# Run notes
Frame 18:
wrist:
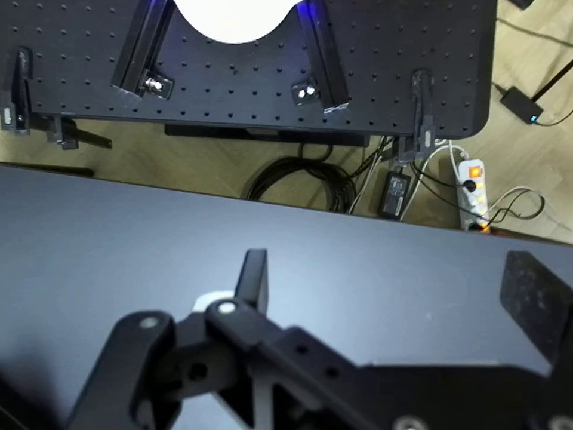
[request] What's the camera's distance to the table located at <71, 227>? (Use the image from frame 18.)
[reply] 58.8 cm
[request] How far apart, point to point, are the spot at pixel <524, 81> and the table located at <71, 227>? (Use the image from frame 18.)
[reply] 133.4 cm
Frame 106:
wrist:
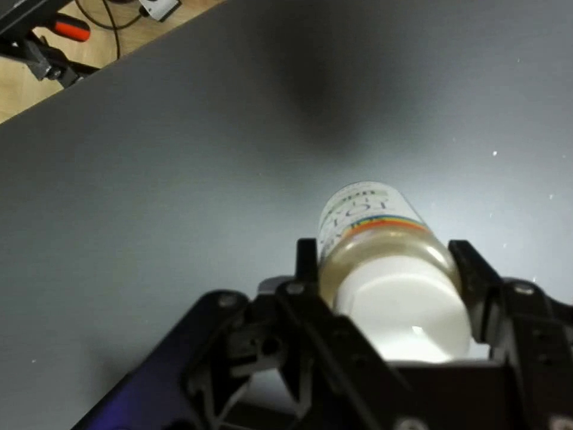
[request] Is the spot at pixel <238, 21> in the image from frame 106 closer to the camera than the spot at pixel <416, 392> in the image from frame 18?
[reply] no
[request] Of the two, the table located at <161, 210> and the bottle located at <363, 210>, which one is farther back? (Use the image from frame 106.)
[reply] the table
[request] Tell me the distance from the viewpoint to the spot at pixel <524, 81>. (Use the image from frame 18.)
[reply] 133.2 cm
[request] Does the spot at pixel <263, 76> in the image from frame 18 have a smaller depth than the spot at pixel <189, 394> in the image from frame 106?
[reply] no
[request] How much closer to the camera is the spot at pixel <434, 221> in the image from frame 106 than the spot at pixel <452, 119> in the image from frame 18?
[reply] 16.9 cm
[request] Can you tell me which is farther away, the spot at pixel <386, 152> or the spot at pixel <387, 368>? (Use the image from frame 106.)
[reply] the spot at pixel <386, 152>
